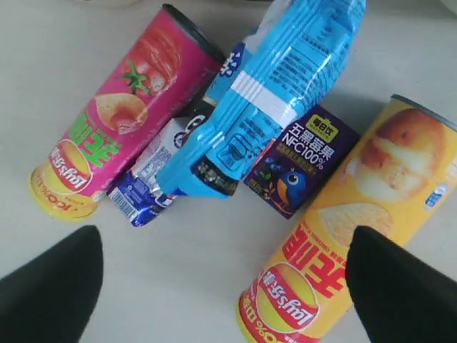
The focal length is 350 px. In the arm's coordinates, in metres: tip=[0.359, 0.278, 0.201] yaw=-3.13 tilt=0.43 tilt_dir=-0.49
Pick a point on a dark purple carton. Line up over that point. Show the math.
Dark purple carton: at (310, 149)
Spot straight below the gripper: (303, 166)
Offset right in the picture ~ 0.004 m
Offset up in the picture ~ 0.014 m
Picture right, in the arm's axes = (cos(yaw), sin(yaw)) = (cos(-3.13), sin(-3.13)) = (-1.000, -0.012)
Picture up, in the arm's axes = (-sin(yaw), cos(yaw)) = (0.012, -1.000)
Move = offset right * picture right + offset up * picture up = 0.004 * (-1.000, -0.012) + 0.014 * (0.012, -1.000) = (-0.004, -0.014) m
Goal = tip + move = (0.359, 0.278) + (-0.004, -0.014) = (0.355, 0.264) m
Distance to move = sqrt((-0.004)**2 + (-0.014)**2) = 0.015 m
Lined up before the move (within 0.02 m)? 0.015 < 0.02, so yes
